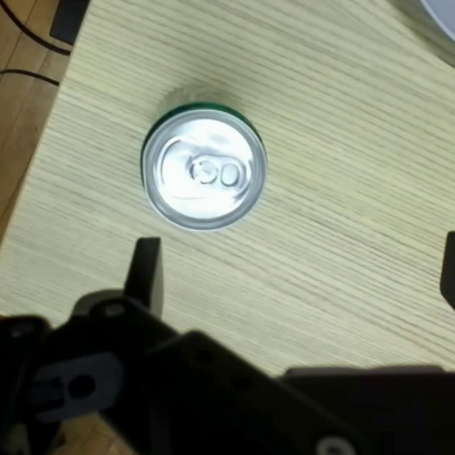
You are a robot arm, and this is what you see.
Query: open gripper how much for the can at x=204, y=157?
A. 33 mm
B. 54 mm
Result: B
